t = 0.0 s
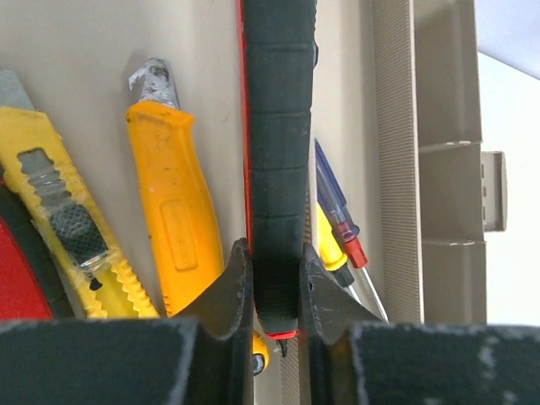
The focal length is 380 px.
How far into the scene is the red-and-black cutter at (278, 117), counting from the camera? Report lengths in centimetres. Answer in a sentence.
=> That's 8.9 cm.
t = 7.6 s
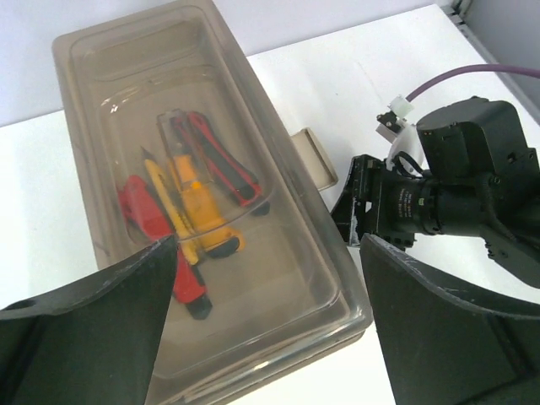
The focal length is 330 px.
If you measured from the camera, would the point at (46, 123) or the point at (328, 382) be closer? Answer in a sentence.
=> The nearer one is the point at (328, 382).
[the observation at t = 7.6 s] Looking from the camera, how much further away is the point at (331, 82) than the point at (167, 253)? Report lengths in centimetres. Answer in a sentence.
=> I'd say 45.8 cm.
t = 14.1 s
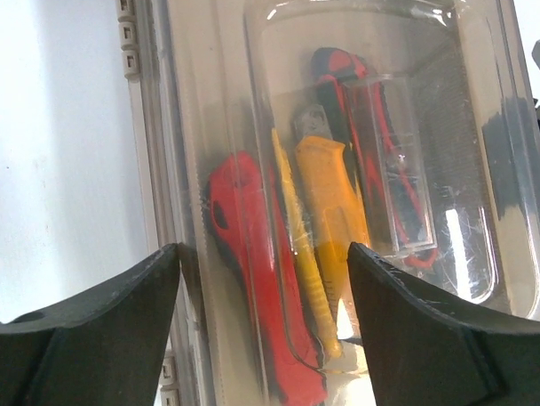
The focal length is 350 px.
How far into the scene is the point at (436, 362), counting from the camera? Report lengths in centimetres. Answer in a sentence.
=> The camera is 7.2 cm from the point at (436, 362).
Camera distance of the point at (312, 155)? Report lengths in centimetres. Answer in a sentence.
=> It's about 19.9 cm away.
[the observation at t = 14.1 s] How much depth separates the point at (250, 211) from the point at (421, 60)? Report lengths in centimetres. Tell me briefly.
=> About 4.7 cm further away.
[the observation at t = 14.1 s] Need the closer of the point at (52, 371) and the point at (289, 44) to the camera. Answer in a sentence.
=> That's the point at (52, 371).
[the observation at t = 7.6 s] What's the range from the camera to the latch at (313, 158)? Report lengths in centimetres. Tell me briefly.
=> Somewhere near 50.4 cm.
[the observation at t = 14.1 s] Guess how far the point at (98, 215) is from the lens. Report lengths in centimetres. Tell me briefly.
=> Around 31.3 cm.
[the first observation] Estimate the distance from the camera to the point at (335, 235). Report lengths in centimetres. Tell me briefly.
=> Estimated at 26.9 cm.
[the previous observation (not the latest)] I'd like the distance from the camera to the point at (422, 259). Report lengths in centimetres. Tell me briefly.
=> Looks like 45.9 cm.
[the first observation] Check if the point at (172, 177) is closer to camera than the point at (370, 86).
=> Yes.
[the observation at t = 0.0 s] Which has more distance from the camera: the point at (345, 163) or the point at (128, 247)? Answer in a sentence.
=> The point at (345, 163) is farther.
